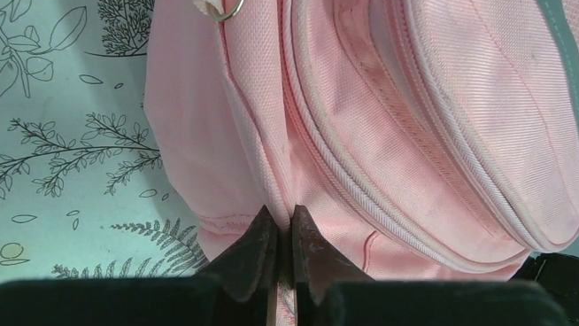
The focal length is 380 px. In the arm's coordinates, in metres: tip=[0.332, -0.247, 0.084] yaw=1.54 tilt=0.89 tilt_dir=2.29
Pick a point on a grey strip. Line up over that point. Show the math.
Grey strip: pixel (561, 43)
Spot straight below the gripper: (195, 167)
Offset right in the picture: about 0.099 m
Offset up in the picture: about 0.064 m
Picture right, in the arm's axes = (cos(yaw), sin(yaw)) = (cos(1.54), sin(1.54)) = (0.031, 1.000)
Picture up, in the arm's axes = (-sin(yaw), cos(yaw)) = (-1.000, 0.031)
Move = offset right * picture right + offset up * picture up = 0.099 * (0.031, 1.000) + 0.064 * (-1.000, 0.031) = (-0.061, 0.101) m
Target = tip + move = (0.332, -0.247) + (-0.061, 0.101) = (0.271, -0.146) m
Distance to move = sqrt((-0.061)^2 + 0.101^2) = 0.118 m
Already lined up (within 0.02 m)? 0.118 >= 0.02, so no
